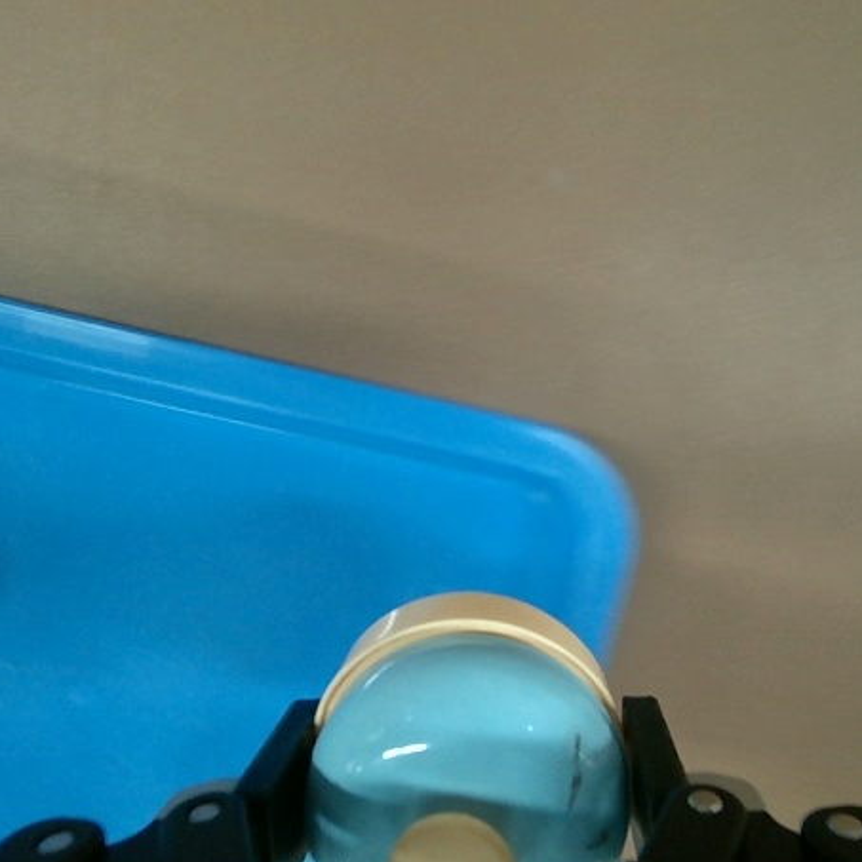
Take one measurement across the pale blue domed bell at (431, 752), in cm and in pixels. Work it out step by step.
Actual size: about 5.4 cm
Opposite edges: (313, 752), (623, 752)
Apparent size = 623 - 313 = 310 px
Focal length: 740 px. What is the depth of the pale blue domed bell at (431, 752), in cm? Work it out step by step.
Distance from the camera = focal length * actual size / apparent size = 740 * 5.4 / 310 = 12.9 cm
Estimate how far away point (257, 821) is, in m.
0.117
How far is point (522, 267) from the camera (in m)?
0.237
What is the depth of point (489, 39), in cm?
22.3
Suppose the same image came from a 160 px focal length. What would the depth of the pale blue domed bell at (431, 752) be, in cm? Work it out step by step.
Distance from the camera = focal length * actual size / apparent size = 160 * 5.4 / 310 = 2.8 cm
